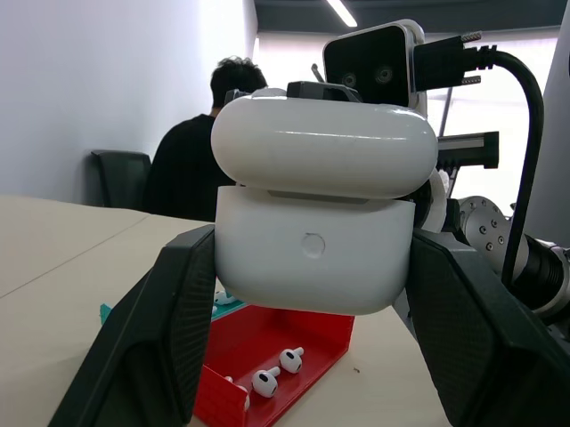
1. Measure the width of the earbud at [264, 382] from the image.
0.7 inches
